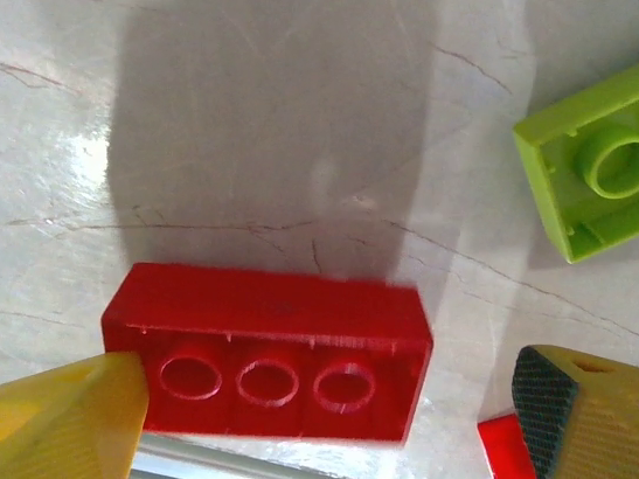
To make the small red fragment at 502,444 bump the red brick at 269,353 by a sideways shove, should the shove go leftward or rightward, as the camera sees it?
=> Leftward.
In a depth map where nearer surfaces are rendered brighter, which of the small red fragment at 502,444 or the lime brick at 627,152 would appear brighter?
=> The lime brick.
Someone who gets it right says the small red fragment at 502,444 is on which side of the gripper in the camera view, left or right?
=> Right.
To have a horizontal scan of the image reach the lime brick at 627,152 before the red brick at 269,353, should it begin at the right or left edge?
=> Right.
Suppose the lime brick at 627,152 gets nudged to the right in the picture; would it end up more centred?
=> No.
Ranked by vertical place in the image, with rank 1 nearest the top edge, which of the red brick at 269,353 or the lime brick at 627,152 has the higher-numbered rank?
=> The red brick.
